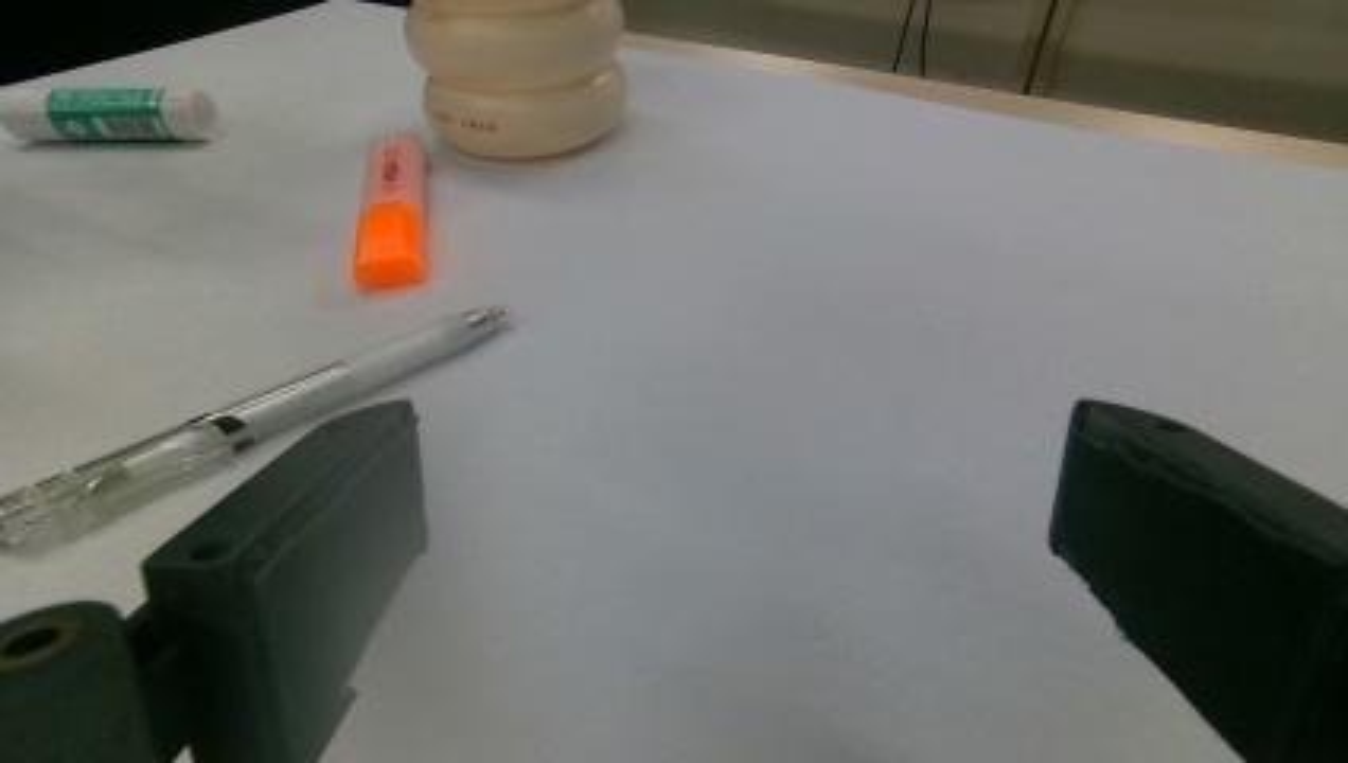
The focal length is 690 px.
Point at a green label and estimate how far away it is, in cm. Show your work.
Position in the image: (106, 112)
Edge pixels: (49, 116), (160, 116)
Span in pixels = 160 - 49 = 111 px
True span ≈ 5.6 cm
Distance from the camera = focal length × true span / span in pixels = 690 × 5.6 / 111 = 34.8 cm
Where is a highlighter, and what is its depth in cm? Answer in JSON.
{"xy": [392, 208], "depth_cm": 26.8}
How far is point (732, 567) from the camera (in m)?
0.159
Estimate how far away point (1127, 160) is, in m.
0.319
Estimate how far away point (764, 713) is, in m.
0.134
